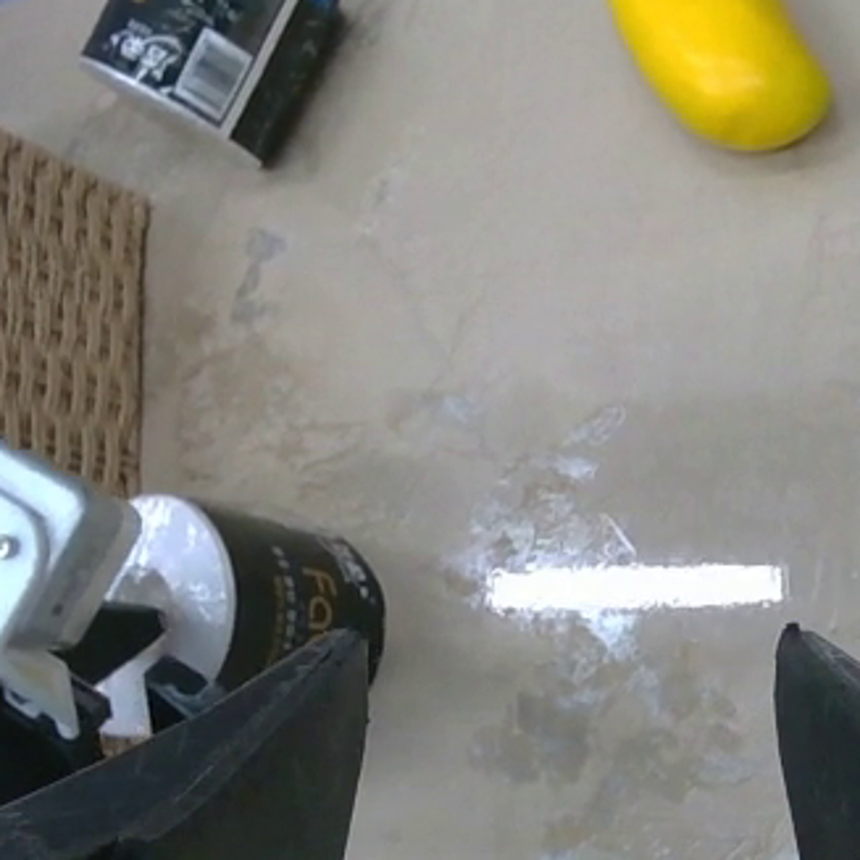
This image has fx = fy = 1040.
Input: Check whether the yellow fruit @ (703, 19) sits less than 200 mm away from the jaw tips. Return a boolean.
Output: False
